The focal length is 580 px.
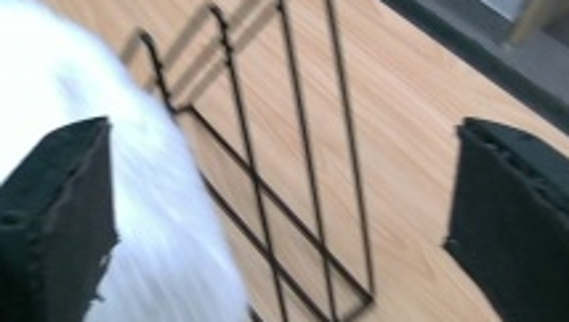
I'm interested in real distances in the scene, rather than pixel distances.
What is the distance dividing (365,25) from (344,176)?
17.6 centimetres

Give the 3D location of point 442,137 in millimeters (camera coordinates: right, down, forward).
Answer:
(119, -19, 449)

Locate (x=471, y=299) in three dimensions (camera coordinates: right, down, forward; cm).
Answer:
(11.2, 8.3, 36.7)

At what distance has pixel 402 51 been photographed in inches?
19.86

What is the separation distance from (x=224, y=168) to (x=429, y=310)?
0.156 metres

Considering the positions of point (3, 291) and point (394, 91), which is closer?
point (3, 291)

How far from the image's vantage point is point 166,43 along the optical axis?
1.530 ft

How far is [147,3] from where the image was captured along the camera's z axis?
494 millimetres

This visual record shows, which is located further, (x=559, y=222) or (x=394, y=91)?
(x=394, y=91)

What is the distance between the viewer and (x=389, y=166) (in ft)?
1.383

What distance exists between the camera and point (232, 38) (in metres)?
0.482

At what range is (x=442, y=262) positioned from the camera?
380 mm

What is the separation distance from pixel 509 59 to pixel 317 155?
122.5 centimetres

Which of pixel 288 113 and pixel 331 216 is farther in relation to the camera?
pixel 288 113

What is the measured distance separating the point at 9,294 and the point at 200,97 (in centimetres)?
37.5

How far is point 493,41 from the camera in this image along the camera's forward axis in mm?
1517

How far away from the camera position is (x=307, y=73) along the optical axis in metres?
0.468

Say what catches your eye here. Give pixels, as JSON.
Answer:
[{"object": "hat", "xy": [3, 67]}]
